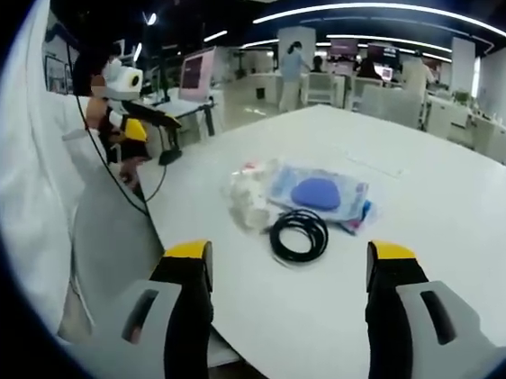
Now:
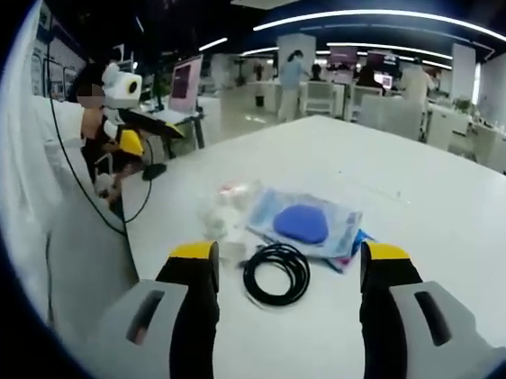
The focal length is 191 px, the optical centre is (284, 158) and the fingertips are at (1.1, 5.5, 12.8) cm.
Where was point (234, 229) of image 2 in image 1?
[259, 198]
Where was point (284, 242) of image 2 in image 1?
[303, 209]
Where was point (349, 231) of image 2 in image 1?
[359, 198]
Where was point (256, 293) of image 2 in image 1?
[280, 252]
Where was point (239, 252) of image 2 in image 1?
[263, 219]
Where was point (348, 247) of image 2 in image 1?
[358, 210]
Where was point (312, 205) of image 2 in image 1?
[324, 178]
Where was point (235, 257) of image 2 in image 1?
[259, 224]
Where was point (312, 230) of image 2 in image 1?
[326, 199]
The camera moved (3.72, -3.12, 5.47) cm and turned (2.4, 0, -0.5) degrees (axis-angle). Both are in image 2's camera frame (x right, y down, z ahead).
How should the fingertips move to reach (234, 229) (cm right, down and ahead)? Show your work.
Match in image 1: (259, 198)
Lens distortion: too large to triangulate
Depth by eye ~ 30.8 cm
Right of the camera ~ -8.7 cm
Down from the camera ~ 12.3 cm
Offset = (right, down, depth) - fingertips = (-8.7, 12.3, 30.8) - (1.1, 5.5, 12.8) = (-9.8, 6.8, 18.0) cm
Is that point where the fingertips would close? no
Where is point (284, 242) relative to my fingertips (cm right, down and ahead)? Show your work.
Match in image 1: (303, 209)
Lens distortion: too large to triangulate
Depth by eye ~ 33.5 cm
Right of the camera ~ -0.1 cm
Down from the camera ~ 15.8 cm
Offset = (right, down, depth) - fingertips = (-0.1, 15.8, 33.5) - (1.1, 5.5, 12.8) = (-1.2, 10.3, 20.7) cm
Is that point where the fingertips would close? no
